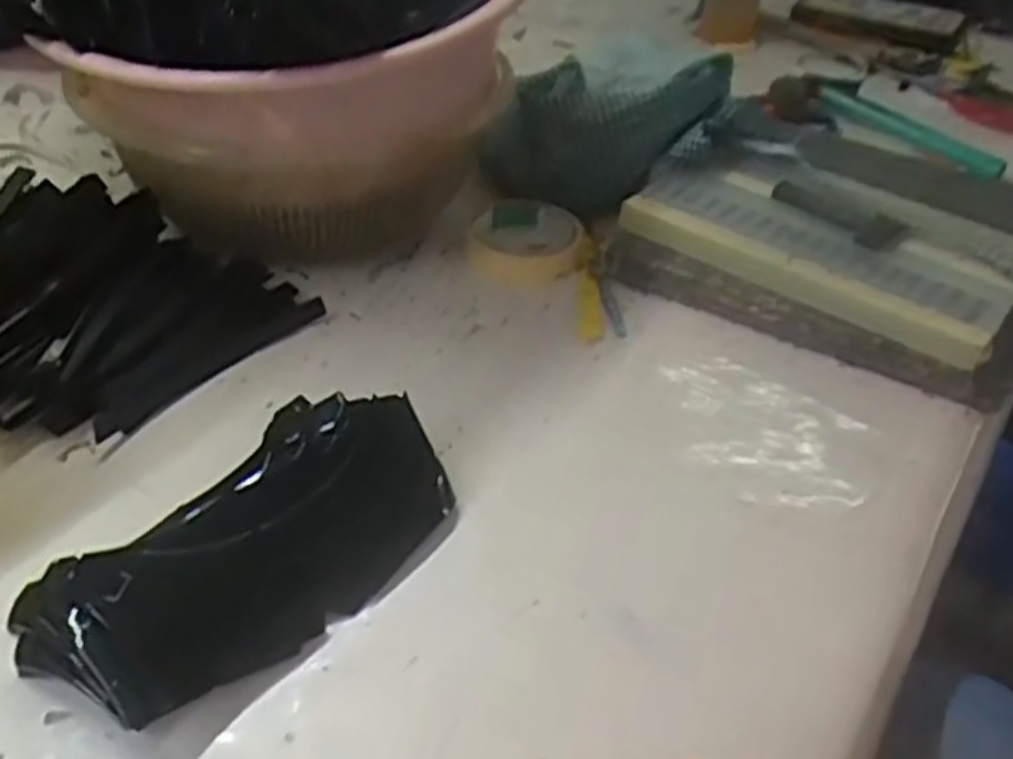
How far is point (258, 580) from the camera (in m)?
0.45
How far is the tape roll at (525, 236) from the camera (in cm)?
71.2
